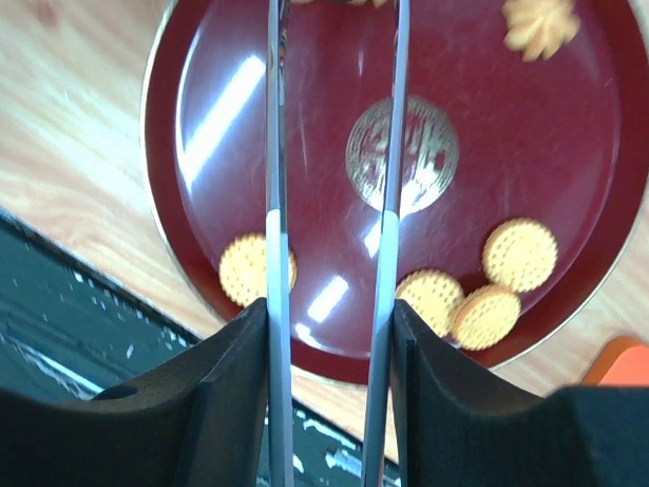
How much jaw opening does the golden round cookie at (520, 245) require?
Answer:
approx. 4.8 cm
